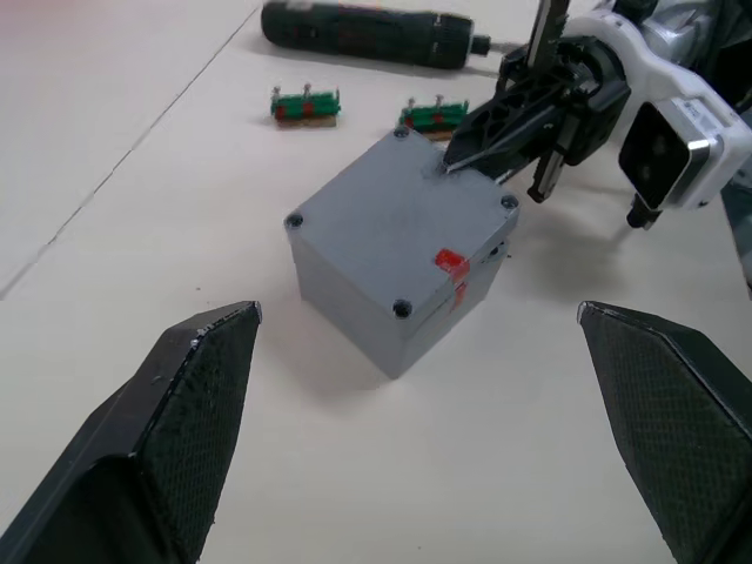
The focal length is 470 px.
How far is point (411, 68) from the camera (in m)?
0.38
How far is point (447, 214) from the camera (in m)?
0.20
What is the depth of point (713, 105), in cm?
20.4
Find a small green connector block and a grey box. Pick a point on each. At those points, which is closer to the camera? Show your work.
Small green connector block: pixel (309, 108), depth ≈ 32.7 cm
Grey box: pixel (397, 243), depth ≈ 19.2 cm
Depths: 19.2 < 32.7
Closer to the camera: grey box
